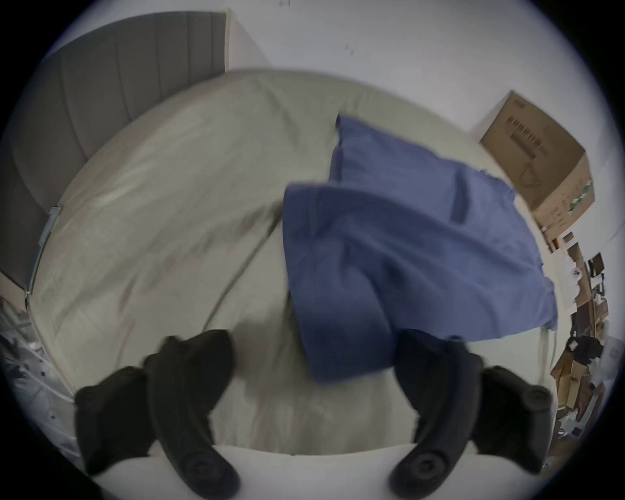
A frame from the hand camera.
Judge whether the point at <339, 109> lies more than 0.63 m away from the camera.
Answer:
No.
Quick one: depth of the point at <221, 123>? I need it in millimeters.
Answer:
About 196 mm.
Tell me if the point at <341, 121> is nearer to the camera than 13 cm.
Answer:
No.
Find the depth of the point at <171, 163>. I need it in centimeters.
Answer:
About 14.5 cm.
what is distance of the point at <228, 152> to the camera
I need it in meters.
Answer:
About 0.162 m.
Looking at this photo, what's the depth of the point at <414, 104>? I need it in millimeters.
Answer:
About 580 mm.
